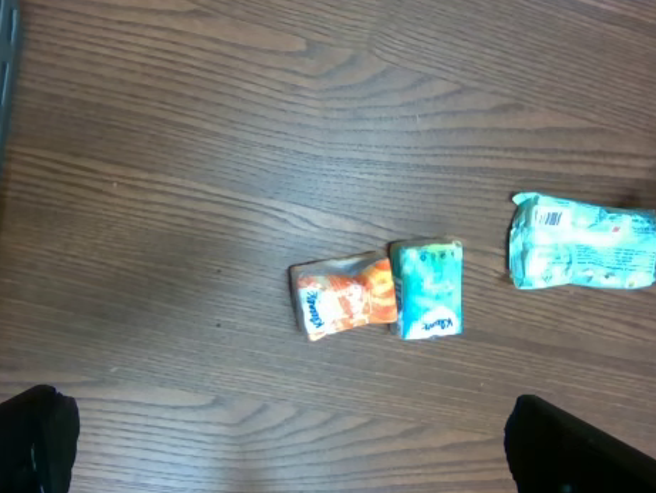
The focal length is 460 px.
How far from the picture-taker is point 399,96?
1.207 feet

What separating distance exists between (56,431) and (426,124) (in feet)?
1.127

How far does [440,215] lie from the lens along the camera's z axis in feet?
1.272

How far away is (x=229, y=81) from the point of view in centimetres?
33.7

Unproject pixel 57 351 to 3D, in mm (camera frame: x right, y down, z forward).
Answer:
(-204, 79, 329)

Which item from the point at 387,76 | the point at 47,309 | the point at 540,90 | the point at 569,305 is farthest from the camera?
the point at 569,305

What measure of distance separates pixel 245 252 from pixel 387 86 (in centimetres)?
17.0

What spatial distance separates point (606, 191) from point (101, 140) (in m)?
0.418

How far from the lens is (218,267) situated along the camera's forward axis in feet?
1.149

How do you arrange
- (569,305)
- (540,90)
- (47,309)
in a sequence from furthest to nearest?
(569,305) > (540,90) > (47,309)

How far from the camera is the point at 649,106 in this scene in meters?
0.422

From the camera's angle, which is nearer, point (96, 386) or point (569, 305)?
point (96, 386)

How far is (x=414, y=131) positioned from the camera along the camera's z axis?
37.4 centimetres

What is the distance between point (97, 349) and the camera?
33.6 centimetres

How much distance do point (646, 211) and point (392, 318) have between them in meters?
0.259

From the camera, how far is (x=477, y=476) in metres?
0.426

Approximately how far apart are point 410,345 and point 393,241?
0.090 m

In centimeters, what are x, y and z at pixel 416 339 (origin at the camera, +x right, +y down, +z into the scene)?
(7.3, 7.8, 39.6)

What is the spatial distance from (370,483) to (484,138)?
0.307m

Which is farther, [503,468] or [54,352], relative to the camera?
[503,468]

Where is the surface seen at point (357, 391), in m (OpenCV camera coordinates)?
(0.024, 0.121, 0.389)

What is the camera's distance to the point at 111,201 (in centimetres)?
32.7

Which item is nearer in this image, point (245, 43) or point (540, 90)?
point (245, 43)
